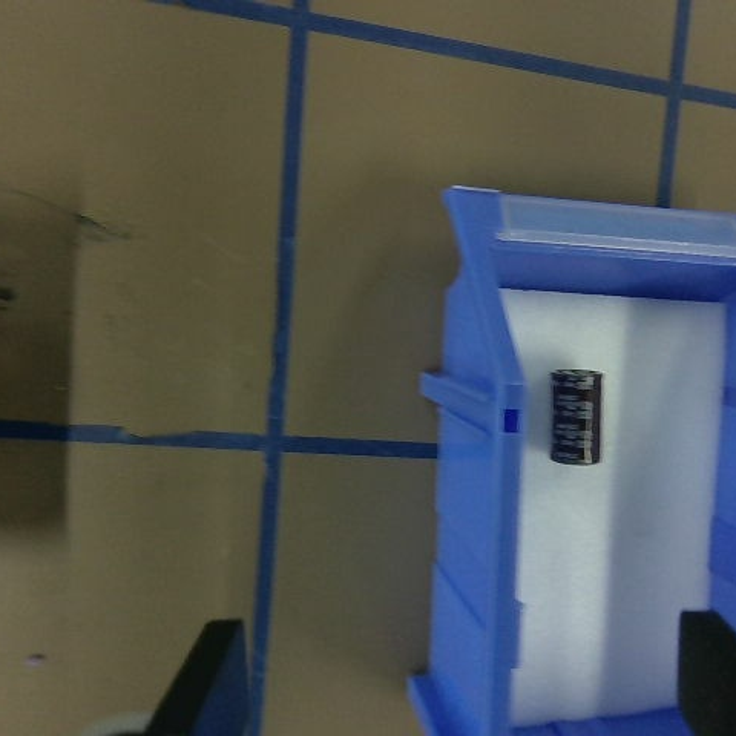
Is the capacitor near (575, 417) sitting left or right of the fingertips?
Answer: Right, I think.
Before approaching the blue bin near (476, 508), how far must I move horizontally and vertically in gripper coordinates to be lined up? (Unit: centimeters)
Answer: You'd move 2.3 cm right and 2.8 cm down.
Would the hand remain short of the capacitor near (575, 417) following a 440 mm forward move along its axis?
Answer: No
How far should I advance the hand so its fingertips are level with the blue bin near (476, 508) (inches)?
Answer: 7.4 in from the fingertips.
